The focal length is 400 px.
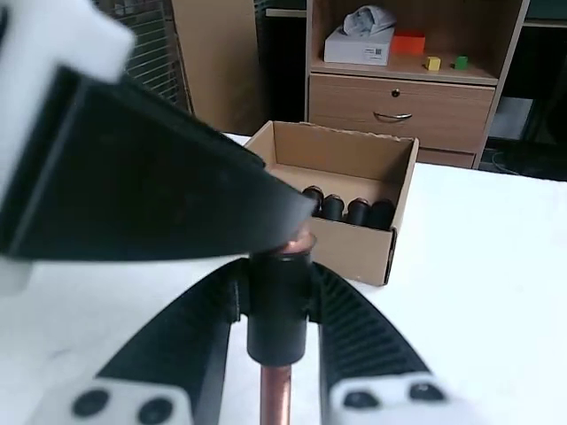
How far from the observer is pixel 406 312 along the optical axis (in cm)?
27.0

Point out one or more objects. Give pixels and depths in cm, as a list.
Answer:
- black sleeve (277,311): 12.1 cm

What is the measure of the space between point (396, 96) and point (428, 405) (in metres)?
1.123

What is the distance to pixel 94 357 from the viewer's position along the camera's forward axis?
24.3 centimetres

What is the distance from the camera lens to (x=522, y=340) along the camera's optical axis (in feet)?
0.823

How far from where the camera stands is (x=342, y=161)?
1.350 feet

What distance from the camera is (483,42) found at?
1223 millimetres

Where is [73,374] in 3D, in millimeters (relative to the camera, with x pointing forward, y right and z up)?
(233, -127, -94)

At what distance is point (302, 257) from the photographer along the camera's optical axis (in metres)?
0.118

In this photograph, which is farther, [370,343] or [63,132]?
[370,343]

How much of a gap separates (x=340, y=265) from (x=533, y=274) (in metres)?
0.145

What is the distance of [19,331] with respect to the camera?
0.259 metres

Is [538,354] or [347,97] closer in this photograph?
[538,354]

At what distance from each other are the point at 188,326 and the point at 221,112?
4.091ft

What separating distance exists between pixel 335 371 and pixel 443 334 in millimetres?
197

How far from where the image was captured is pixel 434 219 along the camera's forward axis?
0.359 metres

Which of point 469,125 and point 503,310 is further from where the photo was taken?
point 469,125

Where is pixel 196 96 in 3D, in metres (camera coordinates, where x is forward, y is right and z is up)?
(1.140, -0.272, 0.330)
